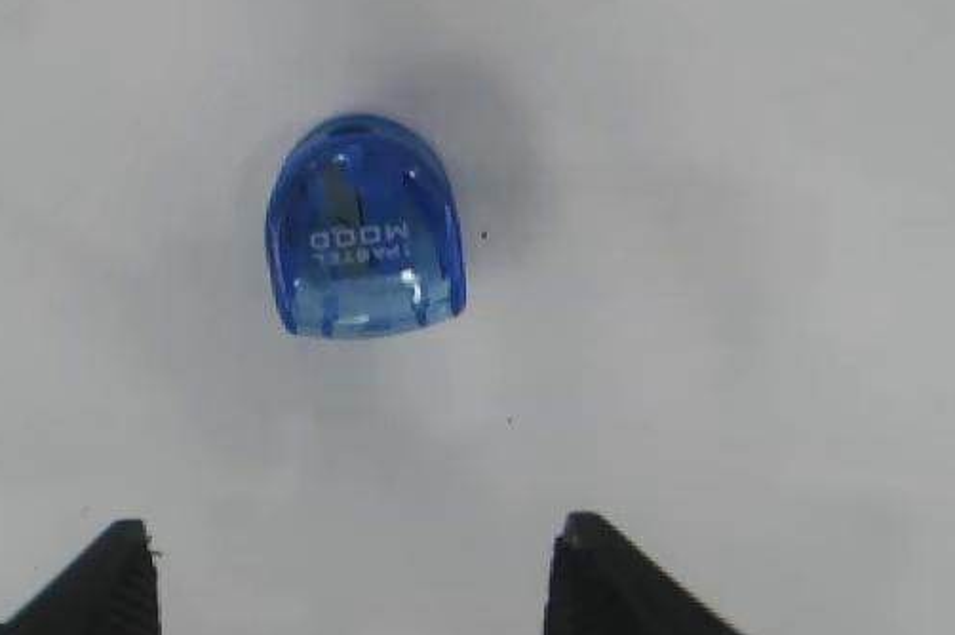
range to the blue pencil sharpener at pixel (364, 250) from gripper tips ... 0.067m
